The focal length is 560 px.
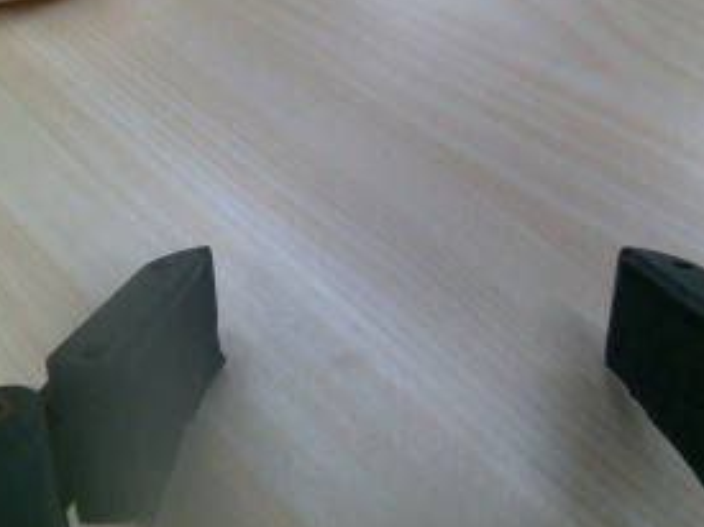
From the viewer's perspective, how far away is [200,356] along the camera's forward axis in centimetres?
9.1

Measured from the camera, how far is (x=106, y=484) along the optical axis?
0.066 metres

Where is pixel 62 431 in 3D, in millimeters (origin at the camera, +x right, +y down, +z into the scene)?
(-33, 19, 64)

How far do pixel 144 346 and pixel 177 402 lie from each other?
0.58 inches

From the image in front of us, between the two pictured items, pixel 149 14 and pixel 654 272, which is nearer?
pixel 654 272

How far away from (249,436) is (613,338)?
0.068 m

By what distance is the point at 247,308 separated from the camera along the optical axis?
0.113 meters

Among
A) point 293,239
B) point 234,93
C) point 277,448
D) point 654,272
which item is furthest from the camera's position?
point 234,93

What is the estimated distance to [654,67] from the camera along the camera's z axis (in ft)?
0.480

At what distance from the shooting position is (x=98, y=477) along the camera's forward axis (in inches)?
2.57

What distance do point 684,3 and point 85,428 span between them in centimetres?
18.8

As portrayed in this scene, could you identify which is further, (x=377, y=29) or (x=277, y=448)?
(x=377, y=29)

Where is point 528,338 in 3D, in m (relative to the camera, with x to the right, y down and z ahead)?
(0.035, 0.015, 0.110)

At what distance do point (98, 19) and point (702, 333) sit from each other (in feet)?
0.537

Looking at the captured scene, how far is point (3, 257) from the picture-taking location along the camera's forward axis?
4.65 inches

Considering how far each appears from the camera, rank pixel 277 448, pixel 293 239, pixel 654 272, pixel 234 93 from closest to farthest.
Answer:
pixel 654 272, pixel 277 448, pixel 293 239, pixel 234 93

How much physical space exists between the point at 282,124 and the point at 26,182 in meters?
0.060

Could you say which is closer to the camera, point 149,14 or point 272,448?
point 272,448

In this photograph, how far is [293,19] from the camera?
6.12 inches

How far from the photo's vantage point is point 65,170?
0.424 ft

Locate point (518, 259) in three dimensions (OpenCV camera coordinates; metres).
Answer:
(0.036, -0.001, 0.118)

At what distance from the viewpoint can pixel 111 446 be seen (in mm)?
64

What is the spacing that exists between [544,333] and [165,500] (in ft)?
0.250
